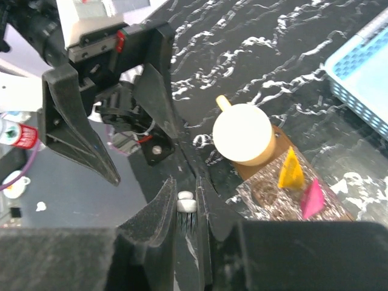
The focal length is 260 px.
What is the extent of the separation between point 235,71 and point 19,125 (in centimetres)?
57.1

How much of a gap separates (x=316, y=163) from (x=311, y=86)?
13.7 centimetres

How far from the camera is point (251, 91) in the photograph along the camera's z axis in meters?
0.510

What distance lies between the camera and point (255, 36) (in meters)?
0.534

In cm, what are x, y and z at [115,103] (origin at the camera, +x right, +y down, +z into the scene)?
(-13.9, -7.4, 46.4)

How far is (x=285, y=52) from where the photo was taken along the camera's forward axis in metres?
0.499

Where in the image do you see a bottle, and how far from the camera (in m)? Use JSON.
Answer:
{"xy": [10, 130], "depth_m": 0.664}

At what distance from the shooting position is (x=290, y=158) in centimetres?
29.3

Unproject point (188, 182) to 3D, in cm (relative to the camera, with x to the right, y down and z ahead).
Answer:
(-1.2, 7.3, 52.6)

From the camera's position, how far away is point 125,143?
0.611 metres

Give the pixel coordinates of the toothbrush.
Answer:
(185, 204)

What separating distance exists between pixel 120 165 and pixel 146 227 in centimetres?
54.9

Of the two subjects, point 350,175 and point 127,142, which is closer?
point 350,175

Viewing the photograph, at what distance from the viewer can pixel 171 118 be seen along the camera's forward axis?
0.305 metres

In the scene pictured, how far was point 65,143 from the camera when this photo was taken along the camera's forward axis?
0.252 m

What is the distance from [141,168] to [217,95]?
22.5 centimetres

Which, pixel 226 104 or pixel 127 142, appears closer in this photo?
pixel 226 104

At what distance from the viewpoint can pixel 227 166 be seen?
0.496 m

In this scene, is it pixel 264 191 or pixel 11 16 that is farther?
pixel 264 191
